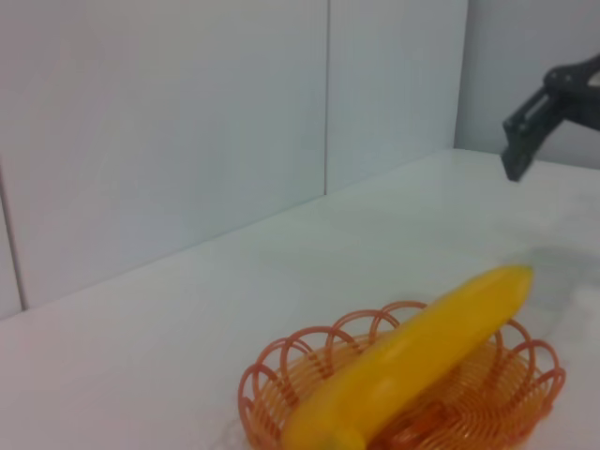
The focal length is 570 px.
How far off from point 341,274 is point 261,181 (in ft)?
0.54

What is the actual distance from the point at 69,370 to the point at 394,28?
57.4 cm

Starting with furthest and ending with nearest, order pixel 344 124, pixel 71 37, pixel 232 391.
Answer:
1. pixel 344 124
2. pixel 71 37
3. pixel 232 391

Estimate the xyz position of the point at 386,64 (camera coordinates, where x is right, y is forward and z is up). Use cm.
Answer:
(12.1, 74.7, 21.3)

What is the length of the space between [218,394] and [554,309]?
0.27 meters

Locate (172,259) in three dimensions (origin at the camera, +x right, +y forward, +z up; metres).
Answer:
(-0.116, 0.543, -0.030)

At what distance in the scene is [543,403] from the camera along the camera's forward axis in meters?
0.30

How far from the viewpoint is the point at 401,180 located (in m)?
0.79

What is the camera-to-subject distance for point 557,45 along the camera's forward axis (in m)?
0.83

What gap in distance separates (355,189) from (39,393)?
1.587 ft

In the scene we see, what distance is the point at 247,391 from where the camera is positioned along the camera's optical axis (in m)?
0.35

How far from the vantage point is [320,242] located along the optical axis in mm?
581

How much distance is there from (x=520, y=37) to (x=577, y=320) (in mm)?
569

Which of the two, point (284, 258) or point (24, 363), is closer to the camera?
point (24, 363)

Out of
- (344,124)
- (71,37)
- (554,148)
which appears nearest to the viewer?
(71,37)

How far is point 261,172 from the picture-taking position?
0.62 m

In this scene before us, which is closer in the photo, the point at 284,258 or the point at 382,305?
the point at 382,305

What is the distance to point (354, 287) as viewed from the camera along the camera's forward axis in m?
0.49

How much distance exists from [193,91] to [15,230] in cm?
19.4

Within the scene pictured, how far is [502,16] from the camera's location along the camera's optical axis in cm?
86.9

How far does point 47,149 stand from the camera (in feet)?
1.42

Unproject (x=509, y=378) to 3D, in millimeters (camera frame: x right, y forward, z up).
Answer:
(121, 322, -84)
